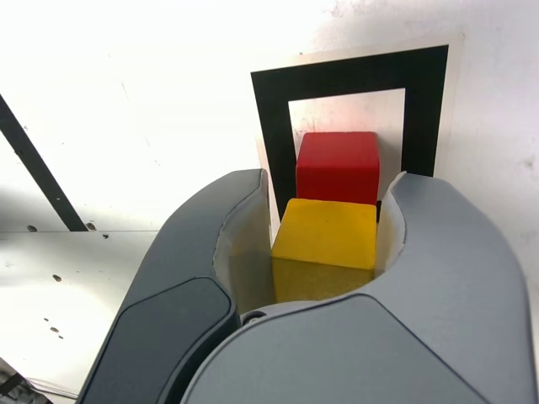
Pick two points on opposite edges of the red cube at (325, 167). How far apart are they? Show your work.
Actual size ≈ 3.9 cm
Opposite edges: (296, 167), (379, 167)
Apparent size = 379 - 296 = 83 px
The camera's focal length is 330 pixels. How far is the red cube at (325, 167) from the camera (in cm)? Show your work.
Depth = focal length × actual size / apparent size = 330 × 3.9 / 83 = 15.5 cm
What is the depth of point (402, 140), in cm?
18.4
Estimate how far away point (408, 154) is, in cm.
18.8
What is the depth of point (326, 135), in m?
0.186
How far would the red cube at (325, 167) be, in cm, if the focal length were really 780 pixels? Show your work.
Depth = focal length × actual size / apparent size = 780 × 3.9 / 83 = 36.7 cm
